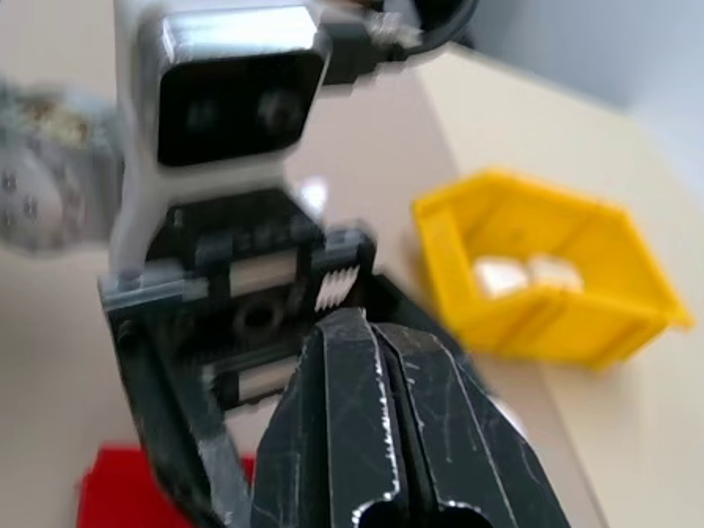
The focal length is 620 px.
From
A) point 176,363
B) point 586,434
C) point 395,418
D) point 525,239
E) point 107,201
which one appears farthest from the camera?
point 525,239

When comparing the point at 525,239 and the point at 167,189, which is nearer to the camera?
the point at 167,189

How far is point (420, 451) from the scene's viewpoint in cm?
6.3

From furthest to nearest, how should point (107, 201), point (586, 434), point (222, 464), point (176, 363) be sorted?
point (586, 434), point (107, 201), point (176, 363), point (222, 464)

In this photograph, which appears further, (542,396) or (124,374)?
(542,396)

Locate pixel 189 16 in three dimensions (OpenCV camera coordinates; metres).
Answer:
(-0.034, -0.052, 0.131)

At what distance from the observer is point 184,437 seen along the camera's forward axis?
0.420 feet

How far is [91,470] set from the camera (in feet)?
0.849

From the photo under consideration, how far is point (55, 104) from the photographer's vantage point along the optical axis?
0.240 m

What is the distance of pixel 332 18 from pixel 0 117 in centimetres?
14.2

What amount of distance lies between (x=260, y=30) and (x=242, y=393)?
95 mm

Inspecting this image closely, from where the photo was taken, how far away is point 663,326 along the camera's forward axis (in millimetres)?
422

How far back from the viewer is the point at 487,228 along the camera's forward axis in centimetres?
47.7

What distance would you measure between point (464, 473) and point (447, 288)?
0.347m

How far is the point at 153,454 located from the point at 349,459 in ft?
0.261

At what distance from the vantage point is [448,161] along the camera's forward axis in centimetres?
57.8

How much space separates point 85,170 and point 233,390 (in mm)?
109

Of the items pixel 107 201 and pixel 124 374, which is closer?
pixel 124 374

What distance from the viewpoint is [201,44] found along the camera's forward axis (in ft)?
0.428

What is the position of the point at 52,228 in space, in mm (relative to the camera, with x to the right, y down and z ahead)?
(-115, -14, 234)

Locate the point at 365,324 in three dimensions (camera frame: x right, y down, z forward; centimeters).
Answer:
(0.2, 0.8, 8.1)

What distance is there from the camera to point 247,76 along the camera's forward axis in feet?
0.461
